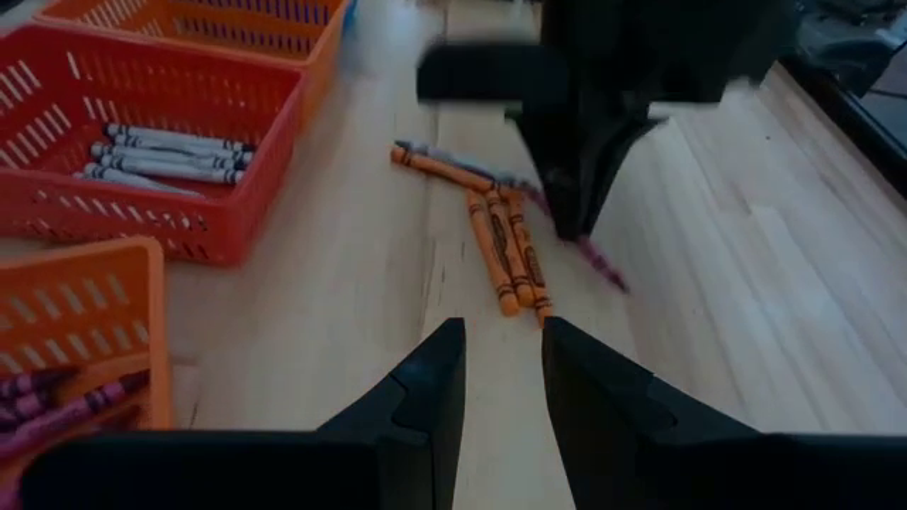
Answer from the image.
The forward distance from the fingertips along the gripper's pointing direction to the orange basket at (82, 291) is 2 inches.
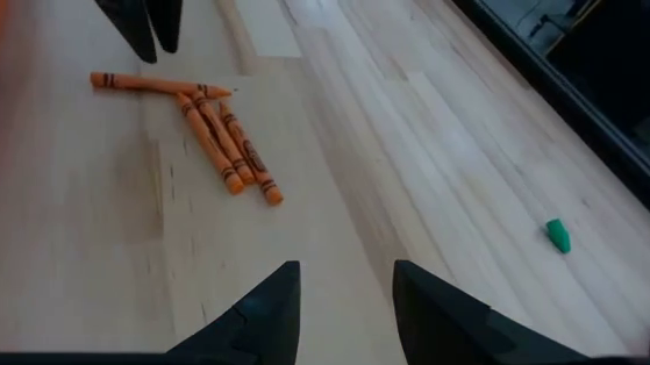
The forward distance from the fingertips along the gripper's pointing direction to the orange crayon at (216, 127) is 6 inches.
